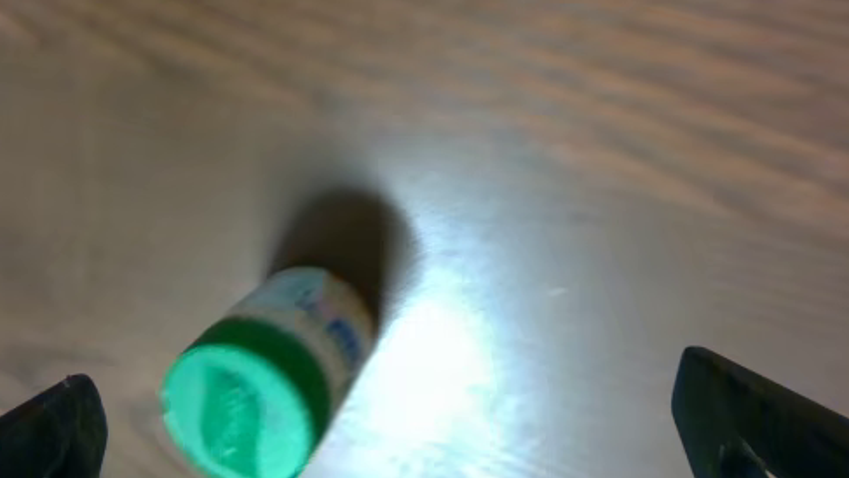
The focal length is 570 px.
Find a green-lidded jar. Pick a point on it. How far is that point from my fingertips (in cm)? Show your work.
Where the fingertips would meet: pixel (371, 411), depth: about 9.5 cm
Green-lidded jar: pixel (257, 386), depth: about 20.9 cm
Forward = object depth - fingertip depth = 20.9 - 9.5 = 11.4 cm
Right of the fingertips: about -4.3 cm
Down from the fingertips: about 3.3 cm
Total distance = sqrt(forward^2 + right^2 + down^2) = sqrt(11.4^2 + (-4.3)^2 + 3.3^2) = 12.6 cm
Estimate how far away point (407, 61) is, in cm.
24.7
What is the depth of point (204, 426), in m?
0.22
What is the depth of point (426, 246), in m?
0.27
